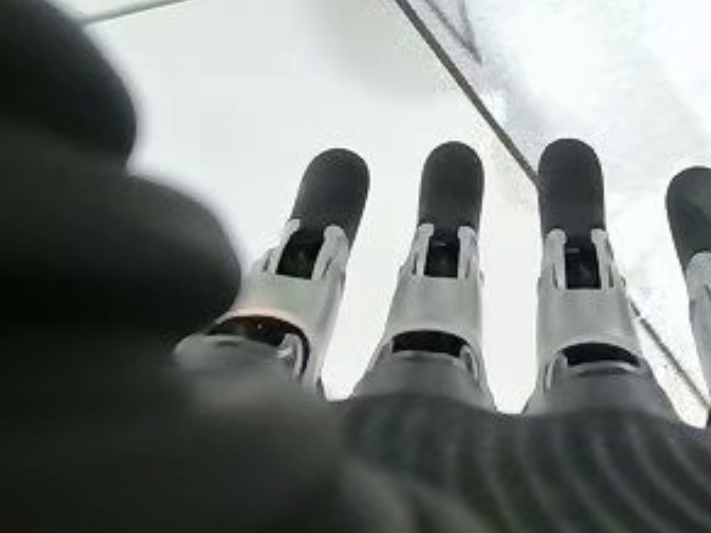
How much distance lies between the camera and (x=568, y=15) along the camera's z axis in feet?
1.76

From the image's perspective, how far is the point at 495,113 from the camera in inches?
23.52

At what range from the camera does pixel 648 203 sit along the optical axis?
1.936ft

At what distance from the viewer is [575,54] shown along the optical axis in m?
0.55

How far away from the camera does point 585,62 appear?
21.66 inches
